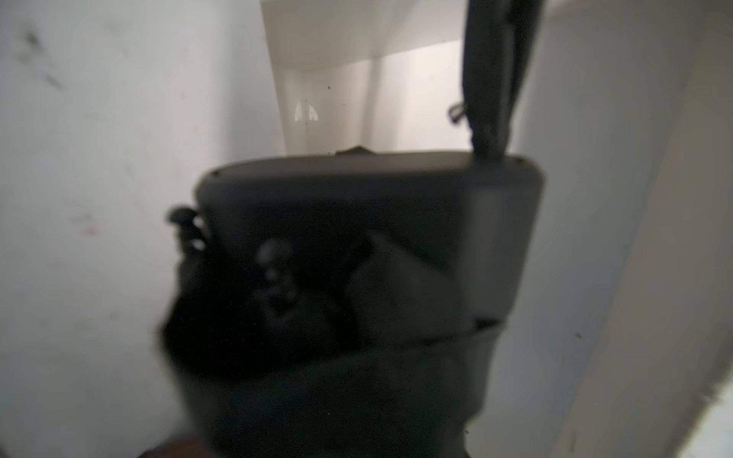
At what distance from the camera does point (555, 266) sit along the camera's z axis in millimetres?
114

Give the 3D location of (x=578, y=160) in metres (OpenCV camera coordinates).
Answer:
(0.083, -0.030, 0.098)

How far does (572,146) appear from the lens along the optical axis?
0.097 metres

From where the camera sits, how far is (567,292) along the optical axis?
0.115 meters

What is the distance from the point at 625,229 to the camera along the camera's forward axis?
0.096 m

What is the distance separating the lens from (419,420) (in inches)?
2.52

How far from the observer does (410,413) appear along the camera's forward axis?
63 millimetres

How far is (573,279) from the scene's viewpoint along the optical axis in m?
0.112

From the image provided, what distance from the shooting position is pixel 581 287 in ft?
0.363

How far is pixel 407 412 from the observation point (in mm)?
63

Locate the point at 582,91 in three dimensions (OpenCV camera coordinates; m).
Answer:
(0.078, -0.050, 0.091)
